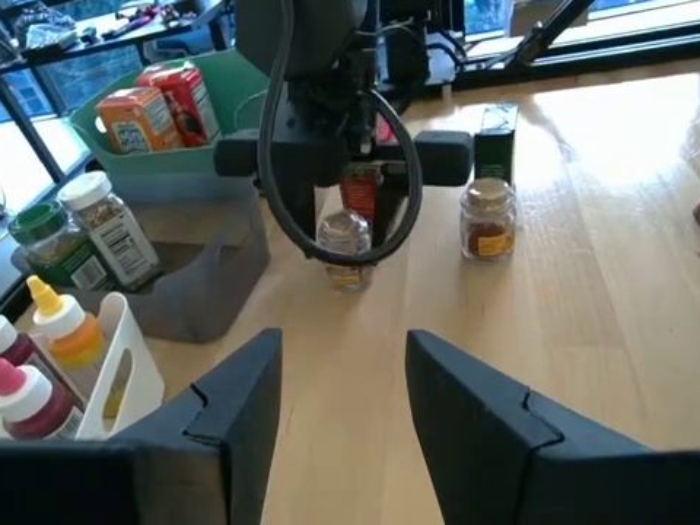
In this shot, the vertical image direction of the jar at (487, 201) with respect to the box at (134, 111) is down.
For the jar to get to the box at (134, 111), it must be dragged across the image to the left.
the box at (134, 111) is the destination; in depth from the camera, the jar goes farther
